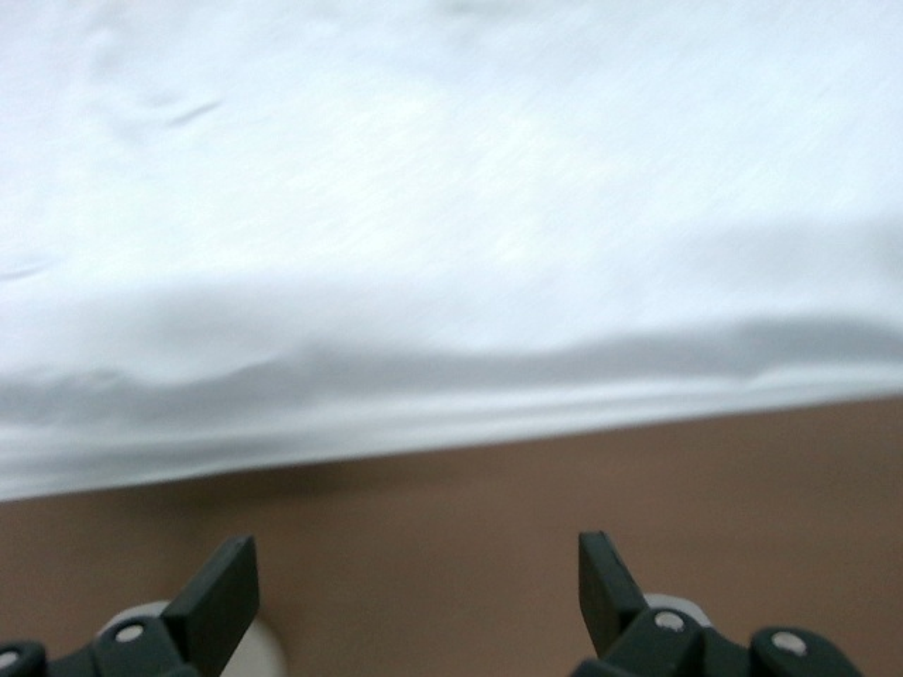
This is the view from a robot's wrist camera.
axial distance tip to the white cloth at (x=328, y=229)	12.2 centimetres
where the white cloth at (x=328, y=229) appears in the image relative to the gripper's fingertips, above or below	above
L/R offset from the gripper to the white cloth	5.1 centimetres to the left
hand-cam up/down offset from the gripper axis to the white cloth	10.2 centimetres up
